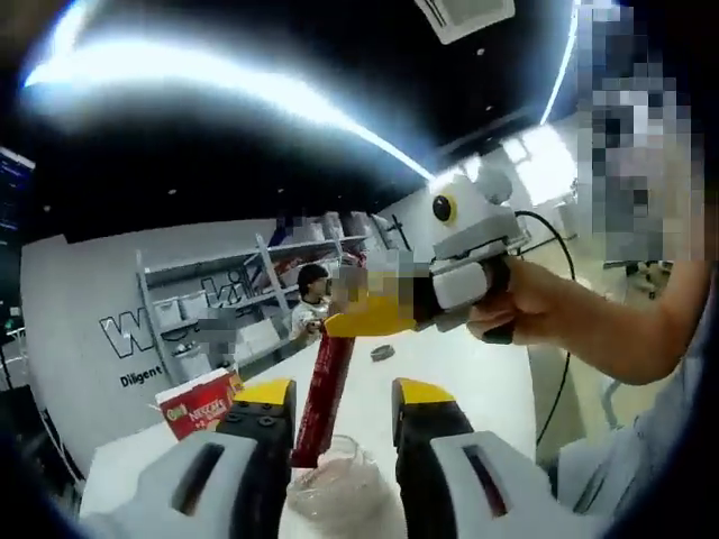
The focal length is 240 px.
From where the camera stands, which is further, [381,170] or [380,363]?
[381,170]

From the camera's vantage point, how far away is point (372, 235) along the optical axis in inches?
198.96

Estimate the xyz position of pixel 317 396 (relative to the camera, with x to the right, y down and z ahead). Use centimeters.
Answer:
(-1.9, 7.1, 12.0)

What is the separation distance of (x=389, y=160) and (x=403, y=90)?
1.710 metres

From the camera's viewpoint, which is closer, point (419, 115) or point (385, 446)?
point (385, 446)

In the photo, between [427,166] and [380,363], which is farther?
[427,166]

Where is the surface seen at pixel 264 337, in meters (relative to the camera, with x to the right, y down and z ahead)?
(-0.959, 0.725, 2.426)

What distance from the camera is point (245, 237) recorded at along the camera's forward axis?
130.42 inches

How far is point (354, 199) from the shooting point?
4.865 m

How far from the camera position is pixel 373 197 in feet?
17.135

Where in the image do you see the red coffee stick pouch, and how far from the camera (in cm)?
[325, 393], 12.1 cm

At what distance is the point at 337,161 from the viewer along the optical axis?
10.664 feet

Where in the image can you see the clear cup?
(335, 494)

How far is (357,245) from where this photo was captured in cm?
490.4

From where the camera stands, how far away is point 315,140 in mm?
2575

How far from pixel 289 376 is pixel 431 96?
3.394 m

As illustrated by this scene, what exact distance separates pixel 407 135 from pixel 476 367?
12.109 ft

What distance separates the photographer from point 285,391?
0.301 feet
